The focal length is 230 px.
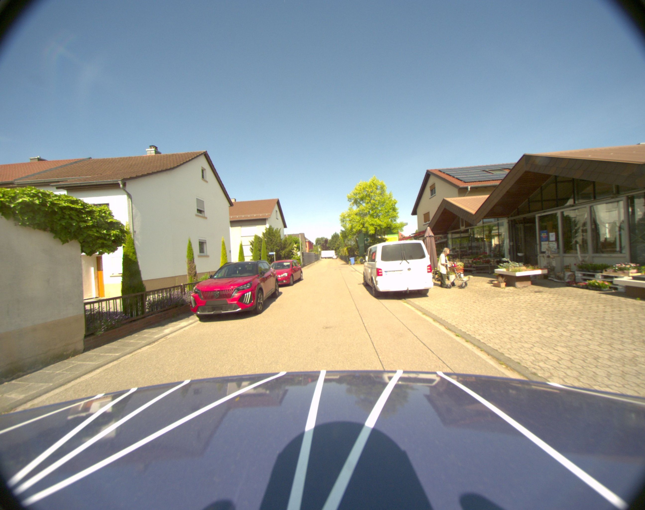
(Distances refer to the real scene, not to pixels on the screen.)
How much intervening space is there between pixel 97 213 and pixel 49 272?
1331 millimetres

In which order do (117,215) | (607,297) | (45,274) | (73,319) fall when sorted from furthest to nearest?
(117,215) > (607,297) > (73,319) > (45,274)

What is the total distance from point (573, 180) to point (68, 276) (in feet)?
39.6

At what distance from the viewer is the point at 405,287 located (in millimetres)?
7146

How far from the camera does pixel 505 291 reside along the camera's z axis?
7815 mm

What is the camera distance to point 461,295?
8.16m

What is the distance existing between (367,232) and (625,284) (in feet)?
89.1

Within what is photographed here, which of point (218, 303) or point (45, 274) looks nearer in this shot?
point (45, 274)

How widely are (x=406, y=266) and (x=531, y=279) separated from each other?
415 centimetres

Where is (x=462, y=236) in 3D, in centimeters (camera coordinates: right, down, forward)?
(1047, -156, 1710)

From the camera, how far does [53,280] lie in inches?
149

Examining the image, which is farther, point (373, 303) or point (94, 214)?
point (373, 303)

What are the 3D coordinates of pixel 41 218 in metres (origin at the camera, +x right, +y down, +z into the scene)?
(-4.32, -0.59, 3.47)

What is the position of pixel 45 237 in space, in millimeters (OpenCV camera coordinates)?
(-4437, -324, 3615)

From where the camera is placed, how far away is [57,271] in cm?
384

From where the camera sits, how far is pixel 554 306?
6.02 m

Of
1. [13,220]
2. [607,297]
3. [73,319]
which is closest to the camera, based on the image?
[13,220]

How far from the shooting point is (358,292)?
10503mm

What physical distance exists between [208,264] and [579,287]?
18.2 m

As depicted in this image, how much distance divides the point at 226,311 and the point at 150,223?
28.4ft

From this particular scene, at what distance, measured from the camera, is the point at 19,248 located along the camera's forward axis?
340 cm

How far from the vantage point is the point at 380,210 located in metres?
30.0

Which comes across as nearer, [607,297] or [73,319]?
[73,319]
